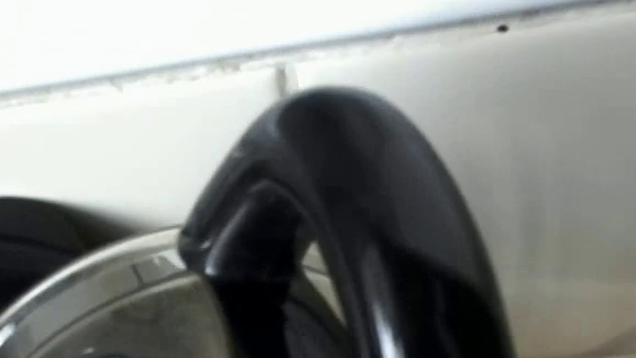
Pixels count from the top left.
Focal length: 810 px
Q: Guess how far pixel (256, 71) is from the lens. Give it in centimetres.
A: 21 cm.
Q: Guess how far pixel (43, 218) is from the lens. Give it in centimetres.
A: 24 cm.
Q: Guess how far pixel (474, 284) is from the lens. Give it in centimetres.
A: 11 cm.
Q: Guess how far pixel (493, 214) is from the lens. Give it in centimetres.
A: 25 cm.
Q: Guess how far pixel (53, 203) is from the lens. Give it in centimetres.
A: 24 cm.
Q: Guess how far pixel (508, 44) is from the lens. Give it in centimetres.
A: 21 cm.
